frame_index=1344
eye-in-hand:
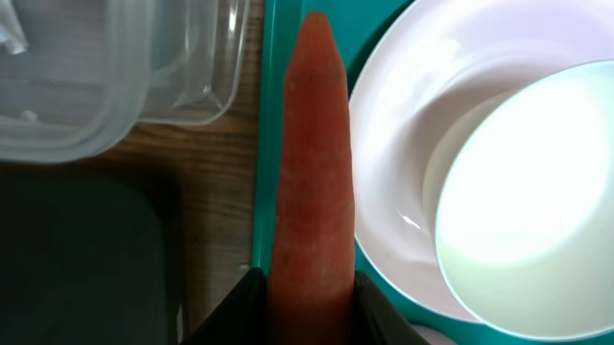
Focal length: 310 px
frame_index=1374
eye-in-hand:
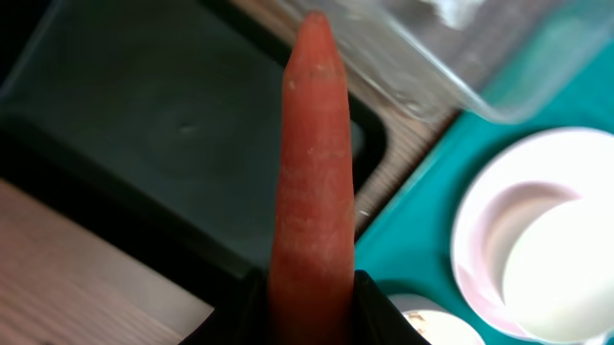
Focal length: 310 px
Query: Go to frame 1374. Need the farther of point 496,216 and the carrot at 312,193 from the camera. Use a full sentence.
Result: Checking point 496,216 against the carrot at 312,193, the farther from the camera turns out to be point 496,216.
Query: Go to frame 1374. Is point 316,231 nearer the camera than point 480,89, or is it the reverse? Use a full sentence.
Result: Weighing point 316,231 against point 480,89 for camera distance, the nearer is point 316,231.
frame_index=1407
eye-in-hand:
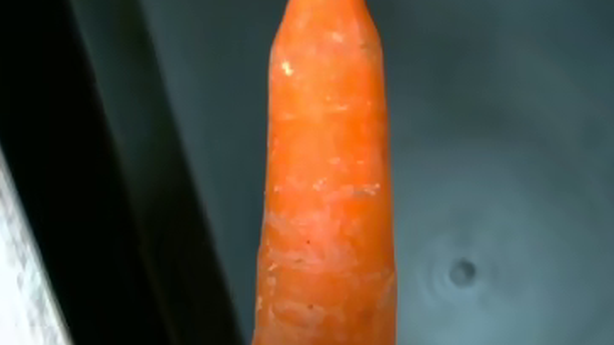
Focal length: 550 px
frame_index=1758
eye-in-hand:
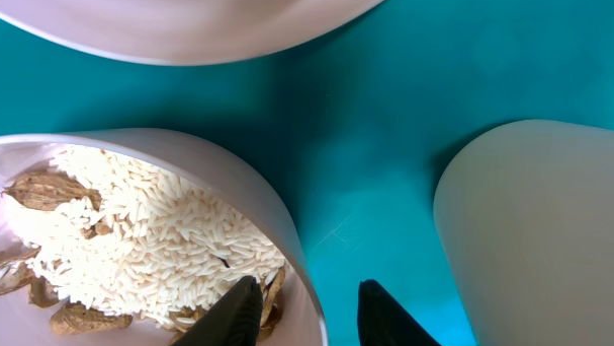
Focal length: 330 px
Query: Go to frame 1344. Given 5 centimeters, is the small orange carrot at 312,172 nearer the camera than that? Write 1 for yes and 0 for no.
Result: 0
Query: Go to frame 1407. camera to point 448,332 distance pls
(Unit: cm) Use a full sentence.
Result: Seen from the camera, point 448,332 lies at a depth of 15.6 centimeters.
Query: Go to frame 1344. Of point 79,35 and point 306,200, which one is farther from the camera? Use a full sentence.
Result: Between point 79,35 and point 306,200, the one that lies farther from the camera is point 79,35.
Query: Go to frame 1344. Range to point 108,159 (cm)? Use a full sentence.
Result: The distance between the lens and point 108,159 is 17.2 centimeters.
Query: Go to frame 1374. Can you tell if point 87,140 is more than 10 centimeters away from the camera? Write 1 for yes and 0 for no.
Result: 1
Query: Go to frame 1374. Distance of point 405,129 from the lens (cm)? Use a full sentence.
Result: Looking through the camera, point 405,129 is about 25.9 centimeters away.
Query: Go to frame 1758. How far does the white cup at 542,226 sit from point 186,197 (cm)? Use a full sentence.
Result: The Euclidean distance from point 186,197 to the white cup at 542,226 measures 9.4 centimeters.
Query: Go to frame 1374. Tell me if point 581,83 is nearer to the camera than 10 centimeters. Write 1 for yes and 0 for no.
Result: 0
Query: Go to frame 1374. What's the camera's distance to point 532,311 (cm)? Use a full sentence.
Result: Judging by eye, point 532,311 is 24.3 centimeters from the camera.
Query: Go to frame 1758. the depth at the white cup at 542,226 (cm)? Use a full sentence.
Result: The range from the camera to the white cup at 542,226 is 6.4 centimeters.
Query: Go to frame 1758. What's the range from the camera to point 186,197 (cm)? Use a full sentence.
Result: The estimated depth of point 186,197 from the camera is 10.4 centimeters.
